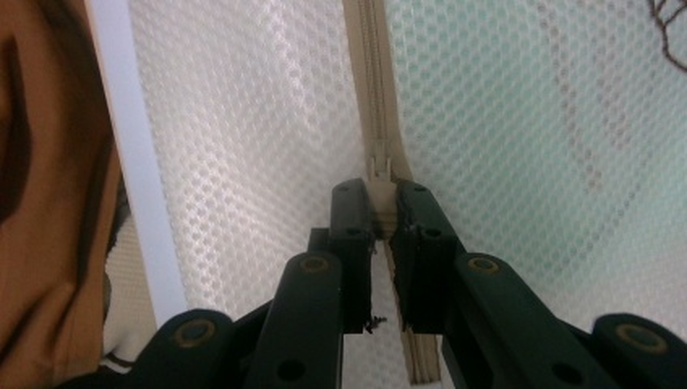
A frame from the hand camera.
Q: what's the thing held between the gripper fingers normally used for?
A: It's a zipper, used to open and close things like bags or clothing.
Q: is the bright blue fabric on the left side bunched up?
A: The fabric on the left is orange-brown, not bright blue, and it does look folded.
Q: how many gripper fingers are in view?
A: There are two gripper fingers in view.
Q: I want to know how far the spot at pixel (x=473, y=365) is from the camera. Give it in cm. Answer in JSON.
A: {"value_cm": 6.3}
